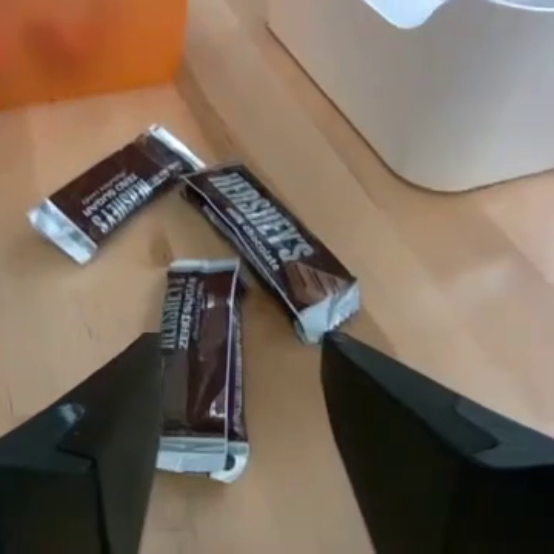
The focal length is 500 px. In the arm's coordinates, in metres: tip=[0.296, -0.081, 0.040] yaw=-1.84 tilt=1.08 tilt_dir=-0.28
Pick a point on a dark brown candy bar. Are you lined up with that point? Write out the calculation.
Dark brown candy bar: pixel (300, 270)
Spot straight below the gripper: (245, 434)
Error right in the picture ~ 0.021 m
Error up in the picture ~ 0.056 m
Picture right, in the arm's axes = (cos(yaw), sin(yaw)) = (cos(-1.84), sin(-1.84)) = (-0.266, -0.964)
Picture up, in the arm's axes = (-sin(yaw), cos(yaw)) = (0.964, -0.266)
Move = error right * picture right + error up * picture up = 0.021 * (-0.266, -0.964) + 0.056 * (0.964, -0.266) = (0.048, -0.035) m
New position = tip + move = (0.296, -0.081) + (0.048, -0.035) = (0.344, -0.116) m
Distance to move = sqrt(0.048**2 + (-0.035)**2) = 0.059 m
Lined up (within 0.02 m)? 0.059 >= 0.02, so no
